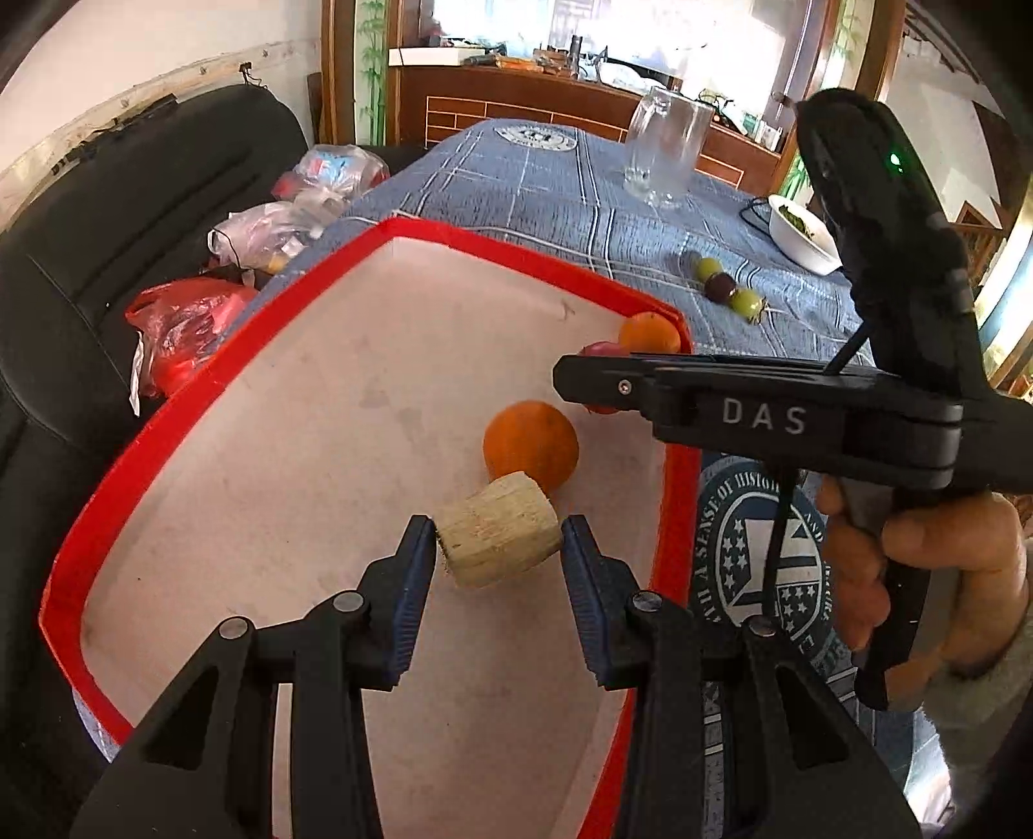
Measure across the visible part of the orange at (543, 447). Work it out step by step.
Real span ≈ 3.7 cm
Endpoints: (485, 432), (578, 457)
Span in the image = √((578 − 485)² + (457 − 432)²) = 96 px
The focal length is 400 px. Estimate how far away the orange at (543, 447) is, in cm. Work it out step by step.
Depth = focal length × real span / span in the image = 400 × 3.7 / 96 = 15.4 cm
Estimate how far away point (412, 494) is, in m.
0.15
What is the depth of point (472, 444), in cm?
17.0
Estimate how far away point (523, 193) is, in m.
0.36
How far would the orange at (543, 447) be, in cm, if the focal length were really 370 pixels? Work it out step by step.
Depth = focal length × real span / span in the image = 370 × 3.7 / 96 = 14.3 cm
